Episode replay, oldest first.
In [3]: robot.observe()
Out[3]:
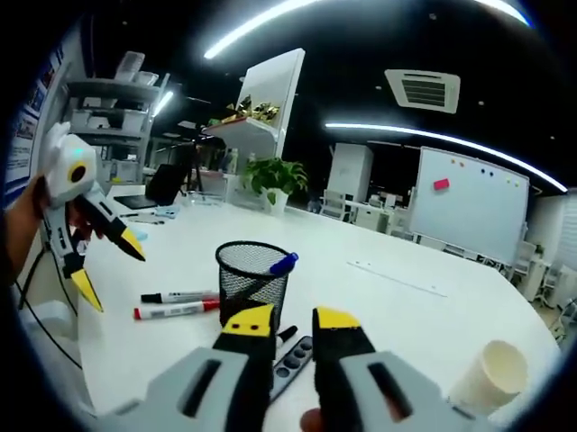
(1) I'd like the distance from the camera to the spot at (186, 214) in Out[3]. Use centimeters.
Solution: 65.6
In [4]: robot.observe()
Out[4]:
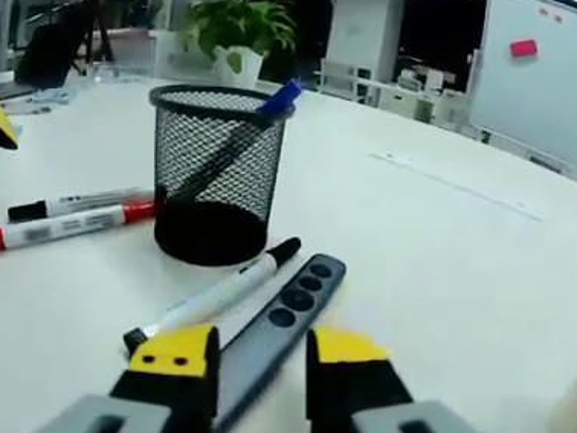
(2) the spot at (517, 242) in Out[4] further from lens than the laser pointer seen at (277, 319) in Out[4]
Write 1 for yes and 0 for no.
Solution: 1
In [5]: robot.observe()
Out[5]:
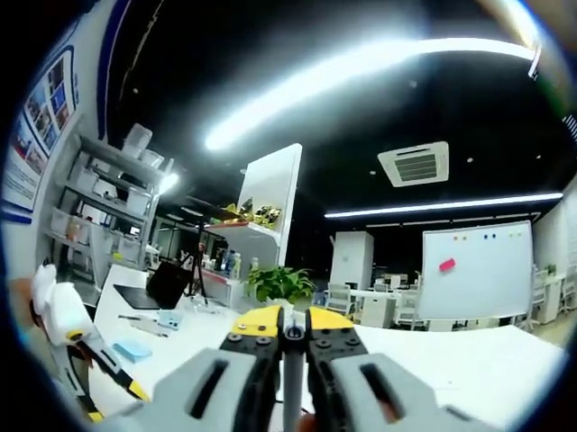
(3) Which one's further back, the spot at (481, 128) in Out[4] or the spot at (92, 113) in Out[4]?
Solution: spot at (481, 128) in Out[4]
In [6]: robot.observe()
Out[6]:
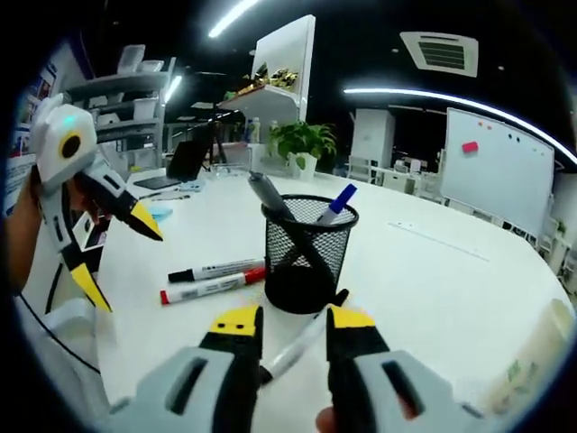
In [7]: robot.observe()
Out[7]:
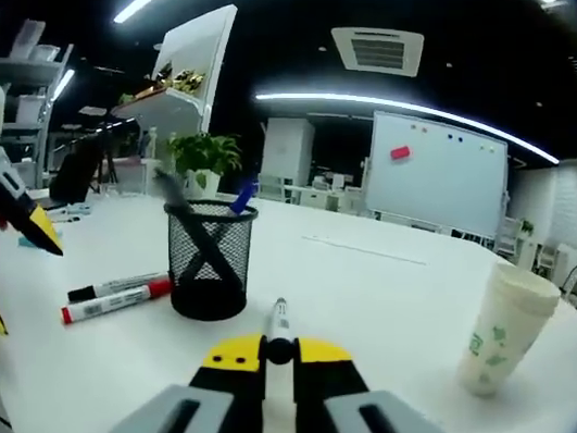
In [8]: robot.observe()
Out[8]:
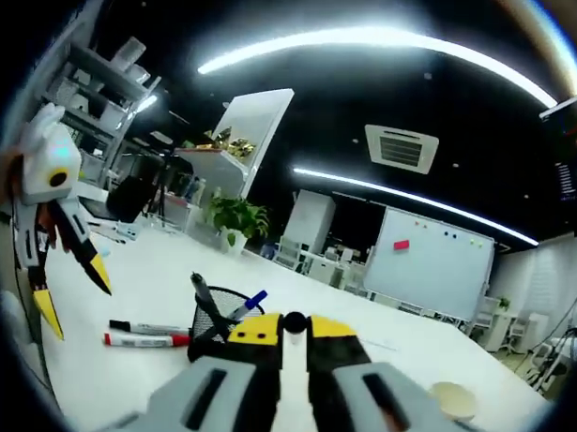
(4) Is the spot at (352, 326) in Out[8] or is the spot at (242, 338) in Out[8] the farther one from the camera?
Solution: spot at (352, 326) in Out[8]
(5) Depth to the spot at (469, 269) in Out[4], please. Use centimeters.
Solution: 23.7
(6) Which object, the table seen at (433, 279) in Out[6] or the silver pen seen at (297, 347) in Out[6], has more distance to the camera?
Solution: table
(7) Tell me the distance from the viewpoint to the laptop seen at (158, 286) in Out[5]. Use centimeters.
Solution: 72.9
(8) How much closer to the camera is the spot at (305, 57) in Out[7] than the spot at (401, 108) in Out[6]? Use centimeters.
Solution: 152.7
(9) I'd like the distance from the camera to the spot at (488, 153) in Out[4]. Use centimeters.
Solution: 75.1
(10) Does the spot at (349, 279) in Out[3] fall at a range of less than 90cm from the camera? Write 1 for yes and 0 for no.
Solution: 1
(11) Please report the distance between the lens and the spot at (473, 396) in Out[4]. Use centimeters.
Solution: 12.7
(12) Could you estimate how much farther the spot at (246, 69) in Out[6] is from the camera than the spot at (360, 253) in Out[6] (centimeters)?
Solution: 257.8
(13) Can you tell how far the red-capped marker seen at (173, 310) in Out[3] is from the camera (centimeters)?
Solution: 17.8
